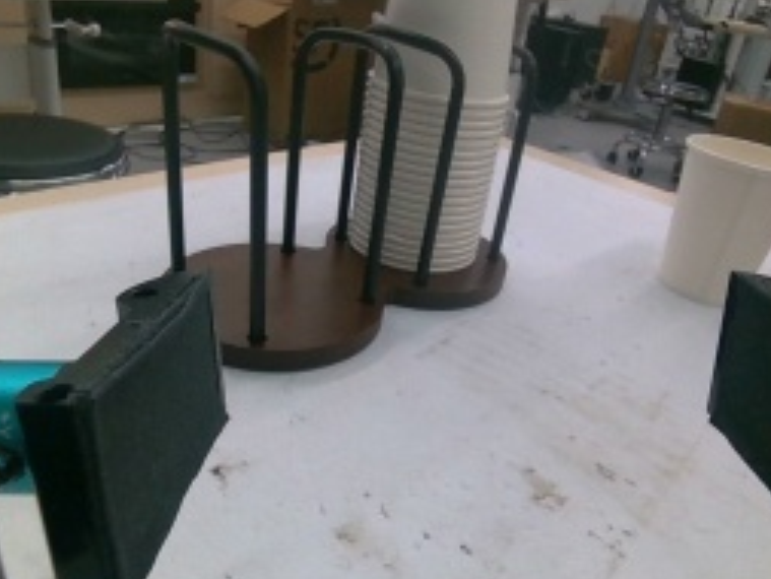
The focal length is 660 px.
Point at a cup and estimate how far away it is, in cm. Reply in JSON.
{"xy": [742, 184], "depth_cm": 37.8}
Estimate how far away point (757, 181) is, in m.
0.37
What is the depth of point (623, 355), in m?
0.34
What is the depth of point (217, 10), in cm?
277.0
